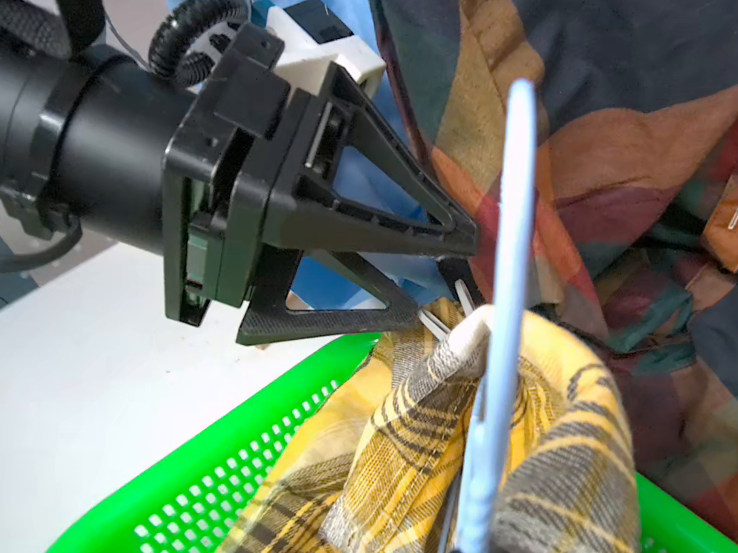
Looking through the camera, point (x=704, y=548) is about 0.20m away.
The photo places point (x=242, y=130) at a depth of 0.15m.
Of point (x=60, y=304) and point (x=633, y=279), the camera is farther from point (x=60, y=304).
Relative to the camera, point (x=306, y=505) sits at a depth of 0.22m.
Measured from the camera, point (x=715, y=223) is 0.28m away.
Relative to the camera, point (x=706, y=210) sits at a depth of 0.27m.
